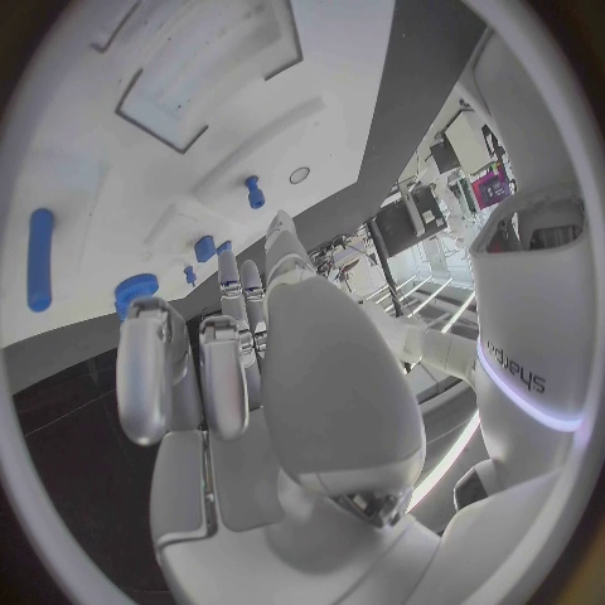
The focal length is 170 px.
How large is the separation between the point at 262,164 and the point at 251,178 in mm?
13

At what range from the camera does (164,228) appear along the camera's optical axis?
0.383ft

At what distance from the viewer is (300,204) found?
0.22 metres

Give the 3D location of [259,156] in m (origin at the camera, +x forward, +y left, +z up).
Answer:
(0.109, 0.028, 0.087)

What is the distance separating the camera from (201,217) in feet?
0.44

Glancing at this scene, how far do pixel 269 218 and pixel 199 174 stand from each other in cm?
13.0

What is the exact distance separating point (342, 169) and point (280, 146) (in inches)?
4.32

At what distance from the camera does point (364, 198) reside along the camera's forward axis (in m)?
0.33

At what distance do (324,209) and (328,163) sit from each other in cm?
14.1

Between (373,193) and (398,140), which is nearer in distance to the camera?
(398,140)

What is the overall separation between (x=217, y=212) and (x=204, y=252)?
0.04 m

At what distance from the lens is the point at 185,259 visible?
193mm

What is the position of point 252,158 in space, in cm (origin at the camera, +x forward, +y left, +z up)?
(10.7, 3.3, 8.5)

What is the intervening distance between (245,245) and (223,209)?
120mm

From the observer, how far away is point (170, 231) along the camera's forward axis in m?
0.12

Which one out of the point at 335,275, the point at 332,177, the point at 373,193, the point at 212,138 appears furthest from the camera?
the point at 335,275

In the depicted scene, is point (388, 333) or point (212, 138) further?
point (388, 333)

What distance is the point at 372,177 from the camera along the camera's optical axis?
0.25m

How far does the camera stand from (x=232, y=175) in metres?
0.11

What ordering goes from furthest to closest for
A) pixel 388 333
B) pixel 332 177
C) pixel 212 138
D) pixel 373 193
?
pixel 388 333 > pixel 373 193 > pixel 332 177 > pixel 212 138

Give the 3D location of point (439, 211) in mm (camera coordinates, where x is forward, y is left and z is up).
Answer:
(995, -1128, 576)

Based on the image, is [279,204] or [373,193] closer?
[279,204]

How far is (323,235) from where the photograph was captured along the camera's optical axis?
48.5cm
